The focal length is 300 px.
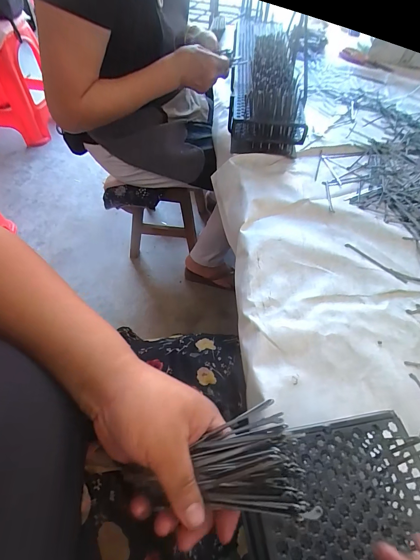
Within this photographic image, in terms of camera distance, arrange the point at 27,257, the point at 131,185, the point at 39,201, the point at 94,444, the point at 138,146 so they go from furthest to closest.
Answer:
the point at 39,201
the point at 131,185
the point at 138,146
the point at 27,257
the point at 94,444

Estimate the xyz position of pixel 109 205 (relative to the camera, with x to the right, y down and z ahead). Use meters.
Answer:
(-0.287, -0.213, 0.854)

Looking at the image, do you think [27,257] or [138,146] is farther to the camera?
[138,146]

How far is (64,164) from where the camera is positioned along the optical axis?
1352 mm

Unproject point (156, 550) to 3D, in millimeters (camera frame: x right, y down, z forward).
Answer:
(-40, 201, 221)

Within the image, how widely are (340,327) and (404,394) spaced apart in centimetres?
10.6

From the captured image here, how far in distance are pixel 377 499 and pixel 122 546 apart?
19.3 cm

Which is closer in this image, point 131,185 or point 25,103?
point 131,185

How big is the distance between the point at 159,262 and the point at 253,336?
79.9 centimetres

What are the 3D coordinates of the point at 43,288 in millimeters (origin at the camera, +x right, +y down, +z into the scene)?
(-150, 8, 267)

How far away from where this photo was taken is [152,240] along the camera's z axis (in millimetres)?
1075

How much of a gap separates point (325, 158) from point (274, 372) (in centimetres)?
50.4

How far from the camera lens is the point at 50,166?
1.33 metres

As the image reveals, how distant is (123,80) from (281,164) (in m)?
0.34

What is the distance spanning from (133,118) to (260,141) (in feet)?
0.88

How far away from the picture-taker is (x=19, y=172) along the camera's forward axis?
50.87 inches

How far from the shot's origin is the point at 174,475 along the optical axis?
0.20 metres

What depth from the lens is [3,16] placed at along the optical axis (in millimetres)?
1024

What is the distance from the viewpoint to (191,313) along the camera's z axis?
1.06 m

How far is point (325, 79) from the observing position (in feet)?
2.89

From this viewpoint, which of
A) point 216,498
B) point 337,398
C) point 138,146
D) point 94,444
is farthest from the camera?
point 138,146

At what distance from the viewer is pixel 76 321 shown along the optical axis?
0.829ft

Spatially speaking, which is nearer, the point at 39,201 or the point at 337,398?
the point at 337,398
